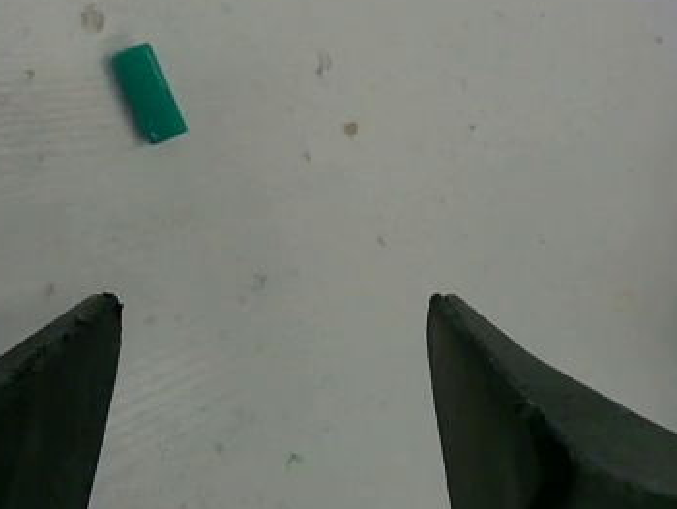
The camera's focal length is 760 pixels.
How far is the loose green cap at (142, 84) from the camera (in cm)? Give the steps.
Physical size ≈ 3.1 cm
Endpoints: (127, 49), (166, 140)
Size in pixels = √((166 - 127)² + (140 - 49)²) = 99 px
Depth = focal length × physical size / size in pixels = 760 × 3.1 / 99 = 23.8 cm
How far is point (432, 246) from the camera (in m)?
0.323
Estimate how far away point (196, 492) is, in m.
0.252
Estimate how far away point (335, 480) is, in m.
0.289
